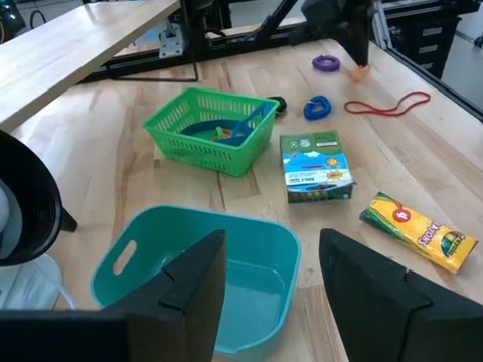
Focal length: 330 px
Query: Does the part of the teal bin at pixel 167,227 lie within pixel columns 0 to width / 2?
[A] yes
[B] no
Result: [A] yes
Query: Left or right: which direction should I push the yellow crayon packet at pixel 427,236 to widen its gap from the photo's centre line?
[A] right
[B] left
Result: [A] right
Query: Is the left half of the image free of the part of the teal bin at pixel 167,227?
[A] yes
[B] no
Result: [B] no
